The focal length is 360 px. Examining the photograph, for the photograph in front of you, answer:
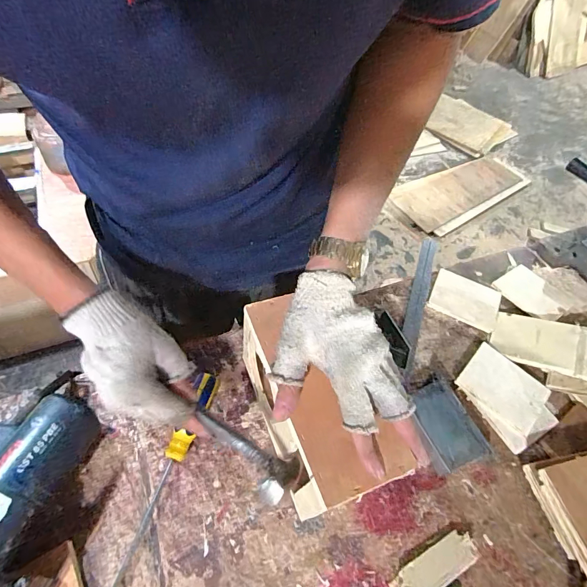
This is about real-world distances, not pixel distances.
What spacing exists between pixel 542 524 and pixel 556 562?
0.110ft

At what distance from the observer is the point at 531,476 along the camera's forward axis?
409 millimetres

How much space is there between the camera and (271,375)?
1.037 feet

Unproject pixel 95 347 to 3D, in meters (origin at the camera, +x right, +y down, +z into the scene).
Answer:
(-0.189, 0.052, 0.338)

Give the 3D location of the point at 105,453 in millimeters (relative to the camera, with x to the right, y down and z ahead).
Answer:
(-211, 180, 394)

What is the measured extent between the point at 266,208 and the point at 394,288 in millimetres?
299

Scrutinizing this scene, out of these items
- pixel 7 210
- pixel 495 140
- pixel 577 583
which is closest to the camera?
pixel 7 210

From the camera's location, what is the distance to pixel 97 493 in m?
0.372

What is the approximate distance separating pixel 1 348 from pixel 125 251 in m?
1.034

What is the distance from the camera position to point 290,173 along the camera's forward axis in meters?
0.325

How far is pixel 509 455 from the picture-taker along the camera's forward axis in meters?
0.438

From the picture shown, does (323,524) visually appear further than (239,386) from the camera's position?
No

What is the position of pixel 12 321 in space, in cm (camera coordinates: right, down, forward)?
(-88.1, 8.8, 110.0)

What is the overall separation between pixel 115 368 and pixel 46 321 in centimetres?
106.2

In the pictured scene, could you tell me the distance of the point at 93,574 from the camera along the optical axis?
33.4 cm

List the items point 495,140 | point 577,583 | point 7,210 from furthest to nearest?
point 495,140 → point 577,583 → point 7,210

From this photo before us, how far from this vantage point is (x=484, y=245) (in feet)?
5.585

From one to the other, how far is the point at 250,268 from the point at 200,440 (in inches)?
8.61

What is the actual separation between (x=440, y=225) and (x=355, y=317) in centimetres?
160.3

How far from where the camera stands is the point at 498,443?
44.8cm

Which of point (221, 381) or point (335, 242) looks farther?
point (221, 381)

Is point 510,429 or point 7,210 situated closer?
point 7,210

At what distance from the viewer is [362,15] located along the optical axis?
20.9 cm
